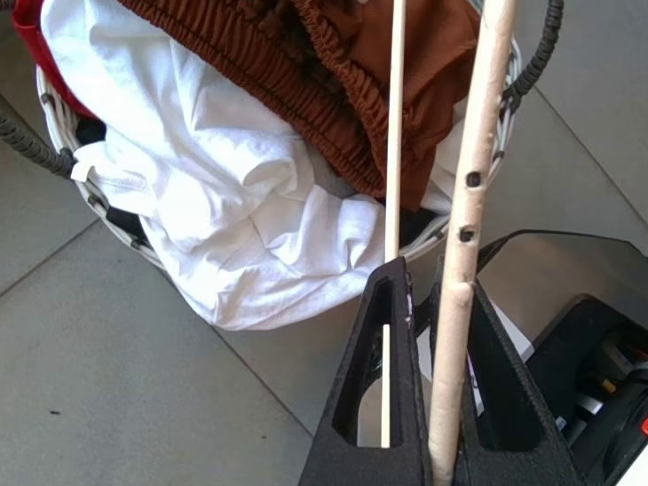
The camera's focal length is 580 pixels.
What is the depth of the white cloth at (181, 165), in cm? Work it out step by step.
Actual span ≈ 25.7 cm
Opposite edges: (49, 50), (340, 303)
Apparent span = √((340 − 49)² + (303 − 50)²) = 386 px
Distance from the camera = focal length × actual span ÷ apparent span = 580 × 25.7 ÷ 386 = 38.6 cm
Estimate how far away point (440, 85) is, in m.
0.408
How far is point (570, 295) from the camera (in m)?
0.595
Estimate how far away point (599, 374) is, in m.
0.633
